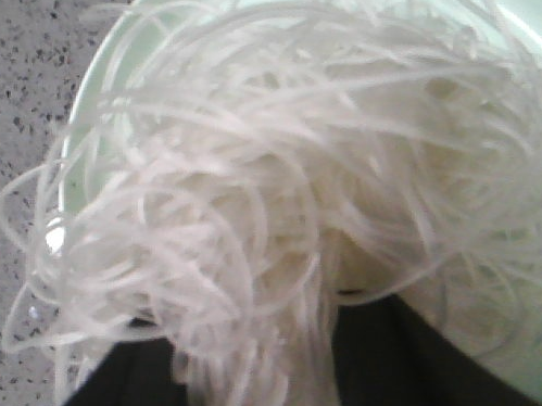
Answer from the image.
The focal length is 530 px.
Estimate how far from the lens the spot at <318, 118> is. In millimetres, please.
113 mm.
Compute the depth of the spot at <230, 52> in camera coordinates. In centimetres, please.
12.6 cm.
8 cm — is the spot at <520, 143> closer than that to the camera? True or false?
False.
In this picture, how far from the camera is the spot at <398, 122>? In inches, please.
4.6 in.
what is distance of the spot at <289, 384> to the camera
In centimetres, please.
10.9 cm.
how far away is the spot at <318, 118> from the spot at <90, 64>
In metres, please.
0.111 m.
